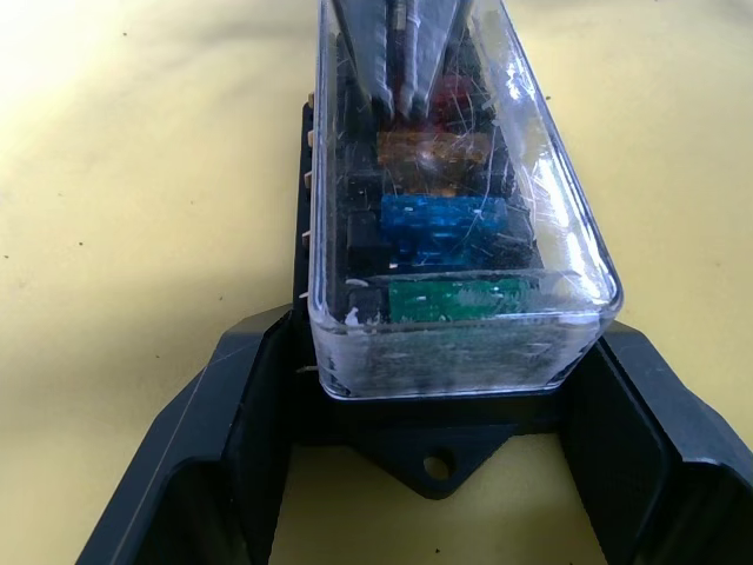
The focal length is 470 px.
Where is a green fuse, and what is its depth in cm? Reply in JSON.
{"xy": [438, 300], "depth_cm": 6.2}
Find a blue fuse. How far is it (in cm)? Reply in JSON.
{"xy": [430, 230], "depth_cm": 7.3}
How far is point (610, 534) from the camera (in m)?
0.069
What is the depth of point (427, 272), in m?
0.067
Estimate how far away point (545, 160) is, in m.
0.080
